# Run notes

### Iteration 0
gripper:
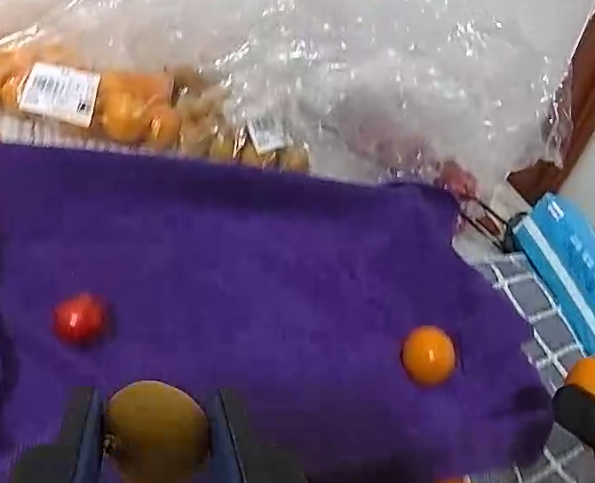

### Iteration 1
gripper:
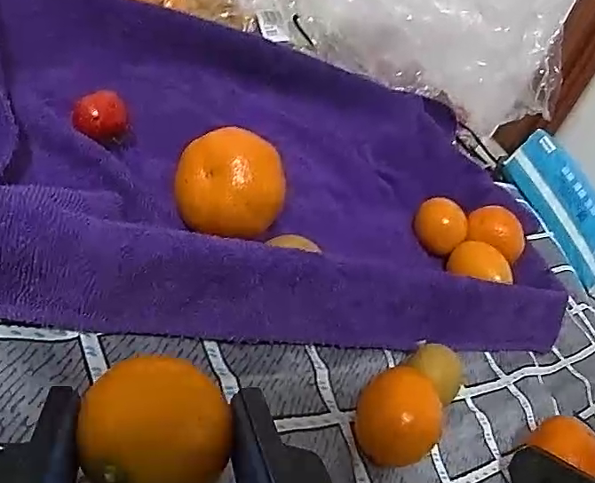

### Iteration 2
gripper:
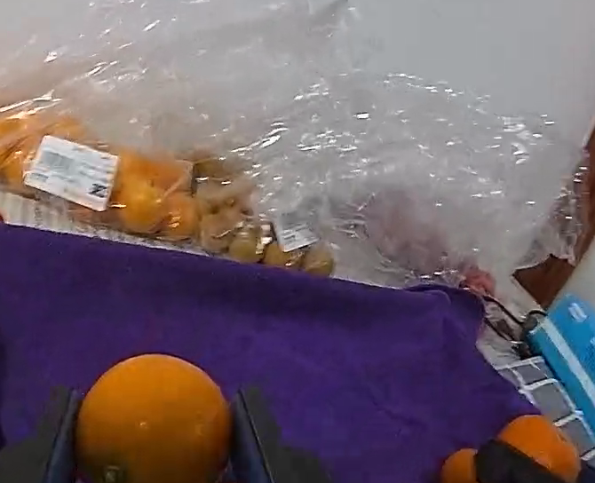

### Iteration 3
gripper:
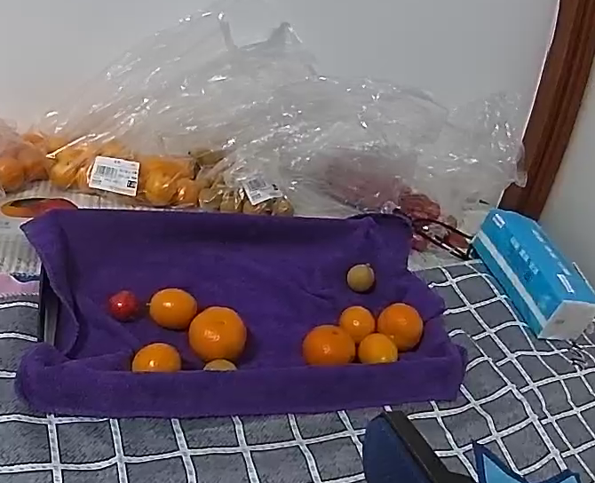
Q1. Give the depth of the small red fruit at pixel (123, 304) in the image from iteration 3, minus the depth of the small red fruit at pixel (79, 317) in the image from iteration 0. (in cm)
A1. 18.4 centimeters

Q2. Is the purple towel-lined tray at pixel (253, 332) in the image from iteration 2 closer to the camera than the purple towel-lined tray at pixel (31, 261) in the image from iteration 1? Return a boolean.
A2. False

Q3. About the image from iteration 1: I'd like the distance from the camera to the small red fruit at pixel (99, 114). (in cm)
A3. 20.5 centimeters

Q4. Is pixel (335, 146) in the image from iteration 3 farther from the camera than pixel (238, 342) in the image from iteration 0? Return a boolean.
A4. True

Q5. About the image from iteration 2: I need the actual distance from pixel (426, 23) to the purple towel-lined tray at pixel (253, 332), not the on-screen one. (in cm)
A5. 35.1 centimeters

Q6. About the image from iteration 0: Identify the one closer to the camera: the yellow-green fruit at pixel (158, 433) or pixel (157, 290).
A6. The yellow-green fruit at pixel (158, 433)

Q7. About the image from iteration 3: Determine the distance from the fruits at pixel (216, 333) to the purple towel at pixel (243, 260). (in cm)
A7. 14.2 centimeters

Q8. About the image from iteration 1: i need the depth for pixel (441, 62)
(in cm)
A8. 45.6 centimeters

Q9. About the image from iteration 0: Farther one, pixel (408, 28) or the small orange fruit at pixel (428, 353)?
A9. Pixel (408, 28)

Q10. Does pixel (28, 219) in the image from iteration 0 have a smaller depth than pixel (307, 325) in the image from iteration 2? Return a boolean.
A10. True

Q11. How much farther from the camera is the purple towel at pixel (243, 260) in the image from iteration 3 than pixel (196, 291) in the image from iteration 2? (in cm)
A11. 22.8 centimeters

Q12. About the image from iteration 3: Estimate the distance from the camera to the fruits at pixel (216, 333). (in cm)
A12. 38.5 centimeters

